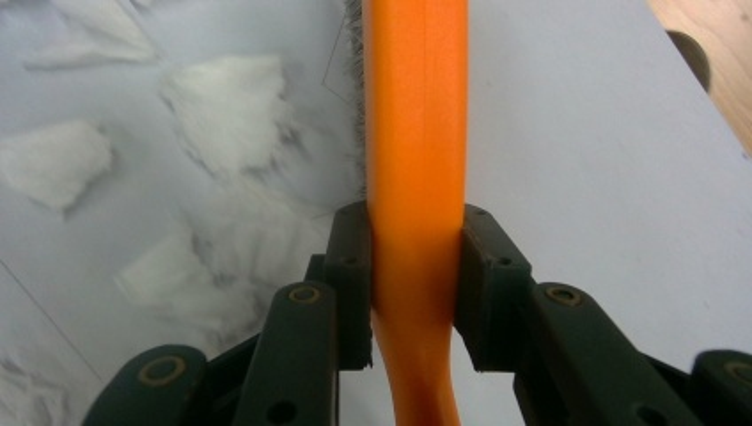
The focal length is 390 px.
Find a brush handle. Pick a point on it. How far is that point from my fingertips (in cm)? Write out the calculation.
Where the fingertips would meet: at (405, 235), depth ~ 11.2 cm
Brush handle: at (414, 29), depth ~ 8.0 cm
Ahead = object depth - fingertip depth = 8.0 - 11.2 = -3.2 cm
Right of the fingertips ~ -0.1 cm
Down from the fingertips ~ -4.5 cm
Straight-line distance = sqrt(ahead**2 + right**2 + down**2) = sqrt((-3.2)**2 + (-0.1)**2 + (-4.5)**2) = 5.5 cm
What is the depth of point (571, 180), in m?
0.18
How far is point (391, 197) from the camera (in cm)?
8.7
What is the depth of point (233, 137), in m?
0.15
